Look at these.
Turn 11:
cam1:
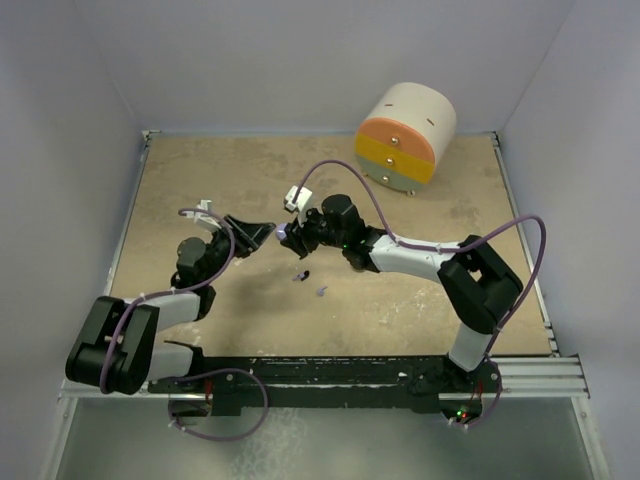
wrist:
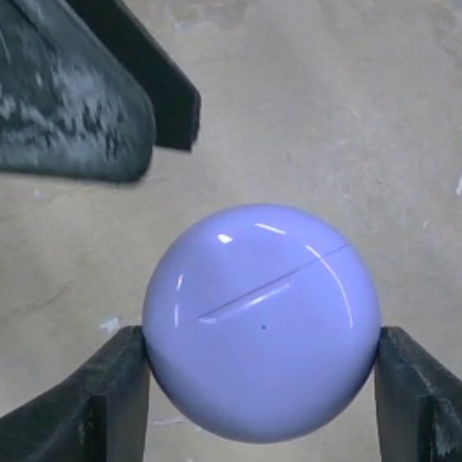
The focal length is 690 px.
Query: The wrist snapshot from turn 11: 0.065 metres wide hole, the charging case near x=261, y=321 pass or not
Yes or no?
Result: yes
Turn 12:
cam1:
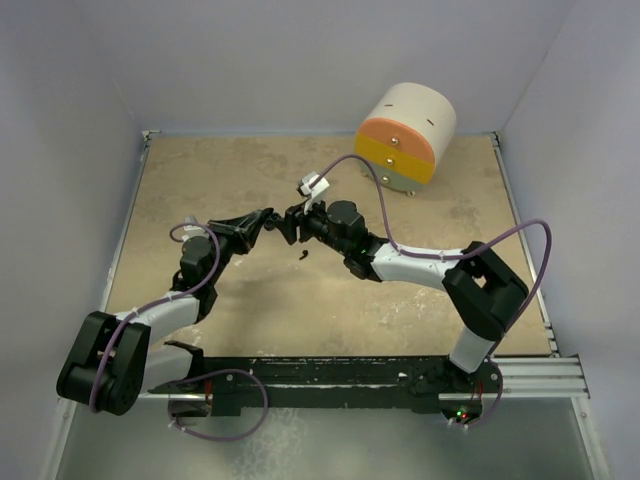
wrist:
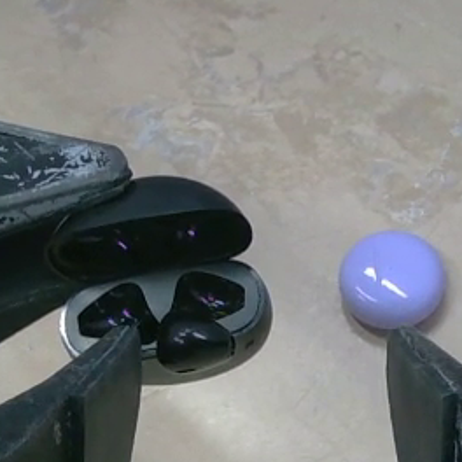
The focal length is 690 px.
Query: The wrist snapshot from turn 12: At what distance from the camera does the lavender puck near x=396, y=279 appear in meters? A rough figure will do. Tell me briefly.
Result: I'd estimate 0.32 metres.
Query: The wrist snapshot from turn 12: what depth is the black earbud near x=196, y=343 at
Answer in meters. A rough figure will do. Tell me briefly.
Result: Roughly 0.15 metres from the viewpoint.
